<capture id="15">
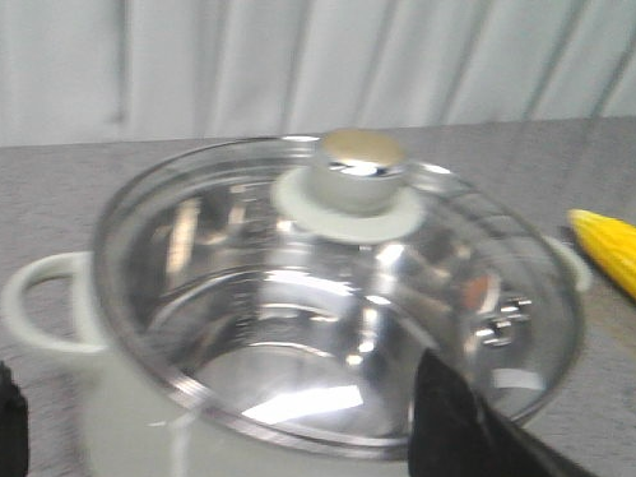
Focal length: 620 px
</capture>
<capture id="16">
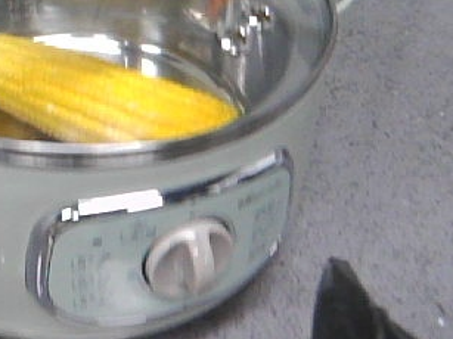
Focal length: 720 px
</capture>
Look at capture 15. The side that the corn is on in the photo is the right.
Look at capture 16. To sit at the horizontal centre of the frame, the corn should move right.
